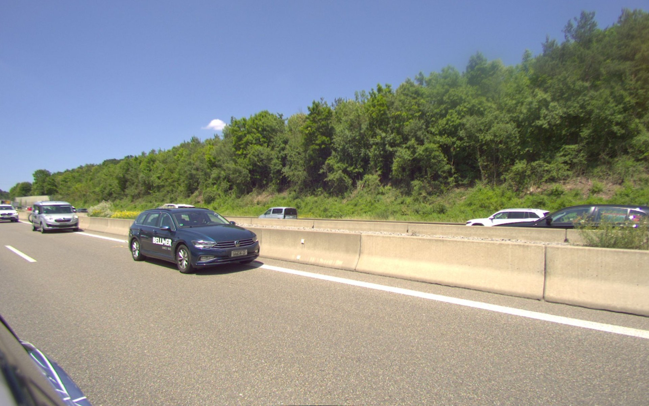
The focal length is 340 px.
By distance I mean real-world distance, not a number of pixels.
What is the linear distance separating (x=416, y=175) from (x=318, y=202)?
43.2 ft

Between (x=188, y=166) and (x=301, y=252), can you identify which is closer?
(x=301, y=252)

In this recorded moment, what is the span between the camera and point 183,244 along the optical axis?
778cm

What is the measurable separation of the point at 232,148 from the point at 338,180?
27393 millimetres

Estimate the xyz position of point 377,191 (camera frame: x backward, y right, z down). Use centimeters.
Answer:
(-4144, 714, -123)

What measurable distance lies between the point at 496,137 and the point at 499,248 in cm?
3026

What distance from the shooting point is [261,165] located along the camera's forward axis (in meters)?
56.4

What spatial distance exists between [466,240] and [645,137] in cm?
3133

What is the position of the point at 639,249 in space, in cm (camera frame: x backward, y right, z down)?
(-453, 431, 62)

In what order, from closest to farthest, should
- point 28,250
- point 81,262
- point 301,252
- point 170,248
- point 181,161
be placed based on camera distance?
point 170,248, point 301,252, point 81,262, point 28,250, point 181,161

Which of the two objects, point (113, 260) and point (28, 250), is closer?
point (113, 260)

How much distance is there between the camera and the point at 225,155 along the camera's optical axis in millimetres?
64257

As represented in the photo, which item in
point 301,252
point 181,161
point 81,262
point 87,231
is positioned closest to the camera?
point 301,252

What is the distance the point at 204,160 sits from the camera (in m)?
71.8

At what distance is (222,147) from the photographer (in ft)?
236

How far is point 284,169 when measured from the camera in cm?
5283

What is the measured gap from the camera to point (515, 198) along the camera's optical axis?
1204 inches

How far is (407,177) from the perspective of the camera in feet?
134

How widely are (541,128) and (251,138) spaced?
147ft

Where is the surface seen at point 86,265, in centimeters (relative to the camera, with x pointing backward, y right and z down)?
(-884, -610, 161)

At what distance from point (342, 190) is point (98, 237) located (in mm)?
31911

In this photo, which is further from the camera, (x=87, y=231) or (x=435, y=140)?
(x=435, y=140)

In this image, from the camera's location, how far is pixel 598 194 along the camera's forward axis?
2705 cm
